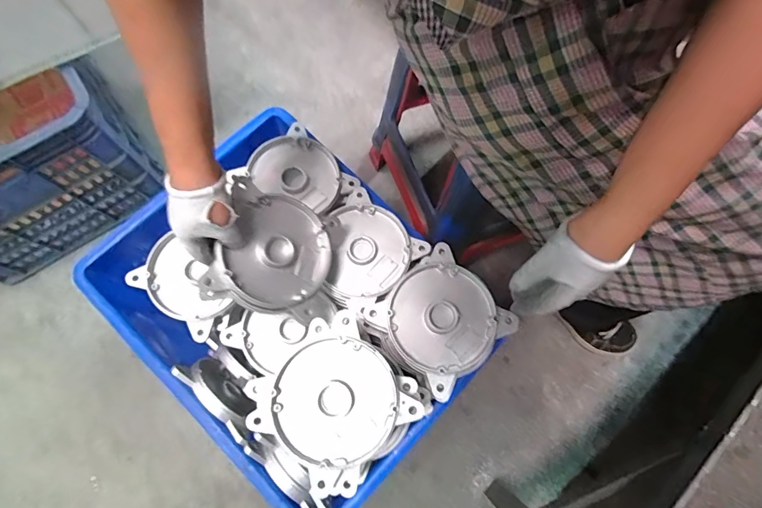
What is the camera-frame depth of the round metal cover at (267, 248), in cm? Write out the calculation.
Opposite edges: (291, 197), (252, 311)
Real span across the line of sight ≈ 15.2 cm
Apparent span = √((291 - 252)² + (311 - 197)²) = 120 px
Focal length ≈ 420 px
Distance from the camera = focal length × real span / apparent span = 420 × 15.2 / 120 = 53.2 cm
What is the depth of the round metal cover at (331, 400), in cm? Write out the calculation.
Opposite edges: (247, 428), (356, 321)
Real span across the line of sight ≈ 17.2 cm
Apparent span = √((356 - 247)² + (428 - 321)²) = 153 px
Distance from the camera = focal length × real span / apparent span = 420 × 17.2 / 153 = 47.2 cm
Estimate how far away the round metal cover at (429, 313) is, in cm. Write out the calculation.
Opposite edges: (398, 280), (481, 365)
Real span across the line of sight ≈ 15.6 cm
Apparent span = √((481 - 398)² + (365 - 280)²) = 119 px
Distance from the camera = focal length × real span / apparent span = 420 × 15.6 / 119 = 55.1 cm
